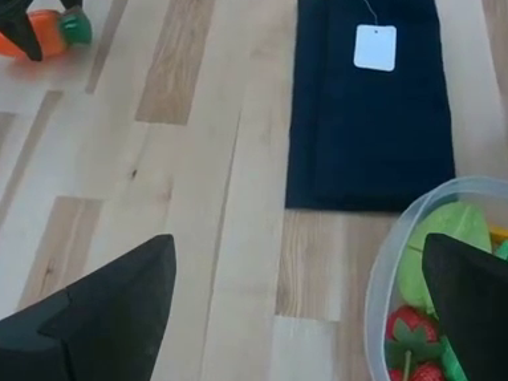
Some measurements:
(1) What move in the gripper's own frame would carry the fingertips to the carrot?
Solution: Left by 18.9 centimeters, up by 4.4 centimeters, forward by 31.2 centimeters.
